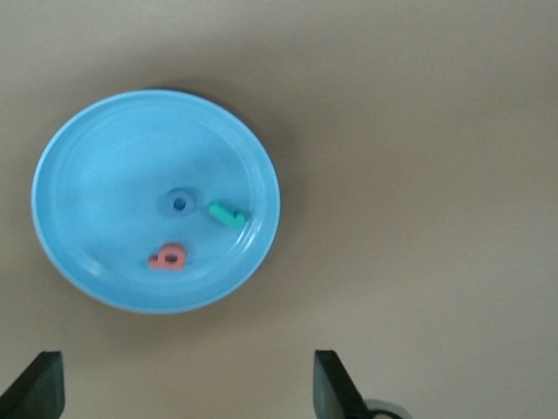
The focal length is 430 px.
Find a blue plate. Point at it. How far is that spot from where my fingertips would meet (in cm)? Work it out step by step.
Where the fingertips would meet: pixel (190, 359), depth ~ 16.4 cm
Blue plate: pixel (129, 178), depth ~ 34.5 cm
Forward = object depth - fingertip depth = 34.5 - 16.4 = 18.1 cm
Right of the fingertips ~ -6.0 cm
Down from the fingertips ~ -7.9 cm
Straight-line distance = sqrt(forward**2 + right**2 + down**2) = sqrt(18.1**2 + (-6.0)**2 + (-7.9)**2) = 20.6 cm
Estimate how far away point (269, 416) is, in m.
0.47
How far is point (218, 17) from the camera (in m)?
0.31
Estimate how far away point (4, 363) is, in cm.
41.4
